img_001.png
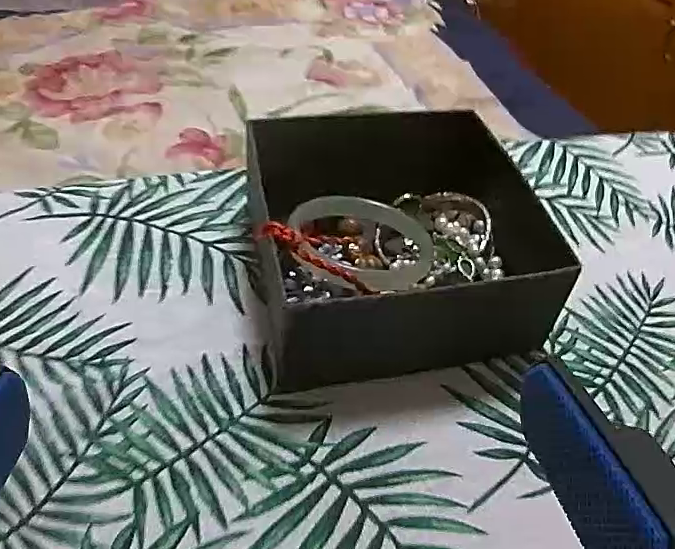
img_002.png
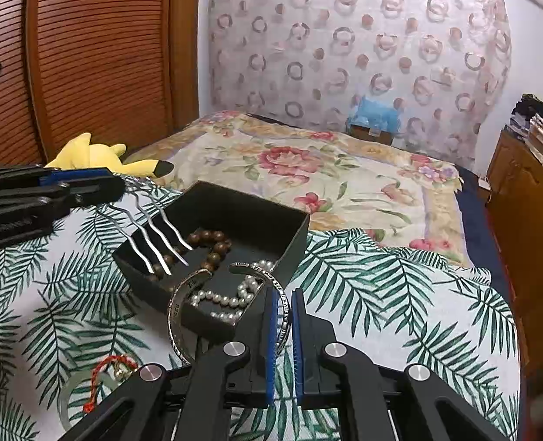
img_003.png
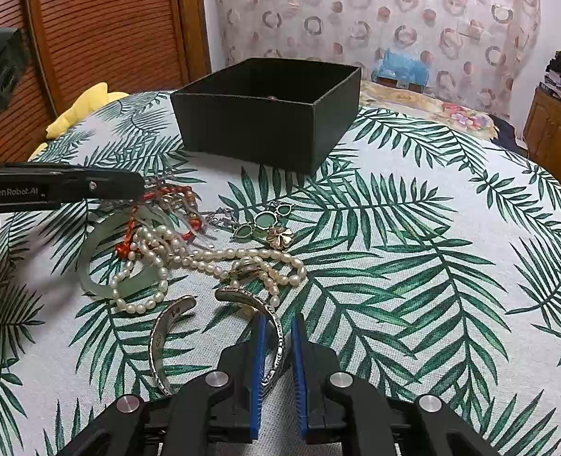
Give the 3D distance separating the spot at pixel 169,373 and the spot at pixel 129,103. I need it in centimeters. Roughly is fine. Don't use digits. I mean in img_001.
eighty-two centimetres
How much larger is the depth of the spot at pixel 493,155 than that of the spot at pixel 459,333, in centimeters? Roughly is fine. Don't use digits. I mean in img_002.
one hundred twenty-eight centimetres
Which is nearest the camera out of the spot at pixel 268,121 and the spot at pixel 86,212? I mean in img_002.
the spot at pixel 86,212
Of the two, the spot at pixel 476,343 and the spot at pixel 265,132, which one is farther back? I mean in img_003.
the spot at pixel 265,132
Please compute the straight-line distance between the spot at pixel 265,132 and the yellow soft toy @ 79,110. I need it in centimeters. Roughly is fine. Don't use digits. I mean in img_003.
sixty-eight centimetres
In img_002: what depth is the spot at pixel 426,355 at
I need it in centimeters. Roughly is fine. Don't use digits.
eighteen centimetres
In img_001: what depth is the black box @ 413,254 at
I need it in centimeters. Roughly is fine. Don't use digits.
twenty-nine centimetres
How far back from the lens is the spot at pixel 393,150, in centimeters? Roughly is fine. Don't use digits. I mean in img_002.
one hundred twenty-one centimetres
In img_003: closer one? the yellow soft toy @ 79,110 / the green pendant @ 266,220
the green pendant
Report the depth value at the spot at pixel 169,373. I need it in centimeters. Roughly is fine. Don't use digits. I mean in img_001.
twenty-six centimetres
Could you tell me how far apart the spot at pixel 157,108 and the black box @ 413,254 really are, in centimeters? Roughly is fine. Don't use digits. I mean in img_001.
seventy-eight centimetres
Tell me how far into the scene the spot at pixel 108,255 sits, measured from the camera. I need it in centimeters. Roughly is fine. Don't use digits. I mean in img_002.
twenty-seven centimetres
